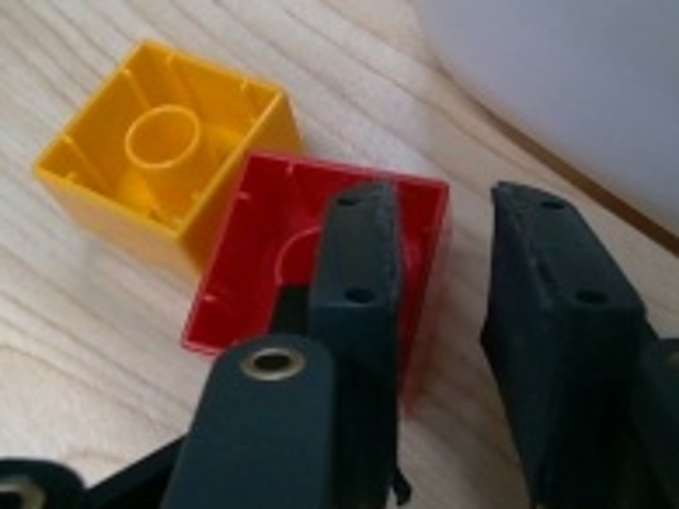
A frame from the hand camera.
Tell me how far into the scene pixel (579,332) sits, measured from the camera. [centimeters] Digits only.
7.2
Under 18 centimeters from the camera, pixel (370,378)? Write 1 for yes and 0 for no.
1
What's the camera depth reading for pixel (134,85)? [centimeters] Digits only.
13.5
